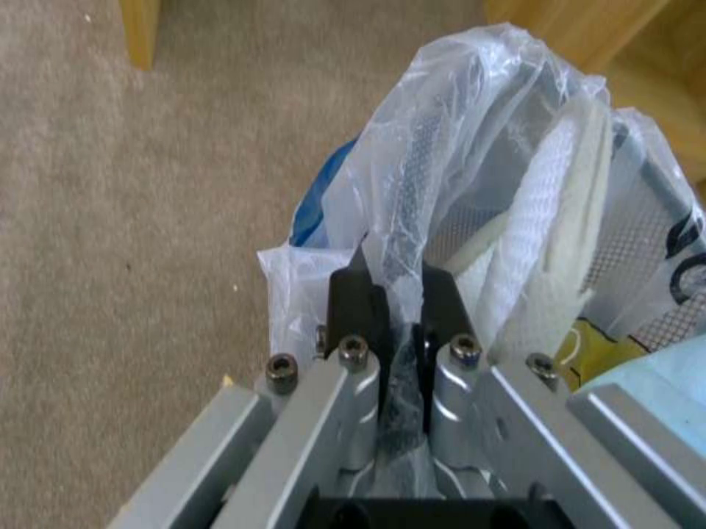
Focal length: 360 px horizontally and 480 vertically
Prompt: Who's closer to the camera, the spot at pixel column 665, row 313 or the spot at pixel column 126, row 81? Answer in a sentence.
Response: Looking at the spot at pixel column 665, row 313 and the spot at pixel column 126, row 81, the camera sits closer to the spot at pixel column 665, row 313.

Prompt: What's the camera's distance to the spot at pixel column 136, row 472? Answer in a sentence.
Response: The distance from the camera to the spot at pixel column 136, row 472 is 34.5 centimetres.

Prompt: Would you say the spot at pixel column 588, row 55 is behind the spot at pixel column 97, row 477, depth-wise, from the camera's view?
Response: yes

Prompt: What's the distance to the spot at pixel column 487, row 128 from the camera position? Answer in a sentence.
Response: The distance between the lens and the spot at pixel column 487, row 128 is 14.8 centimetres.

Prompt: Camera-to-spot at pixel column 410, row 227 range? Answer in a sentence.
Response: Relative to the camera, the spot at pixel column 410, row 227 sits at a depth of 11.4 centimetres.

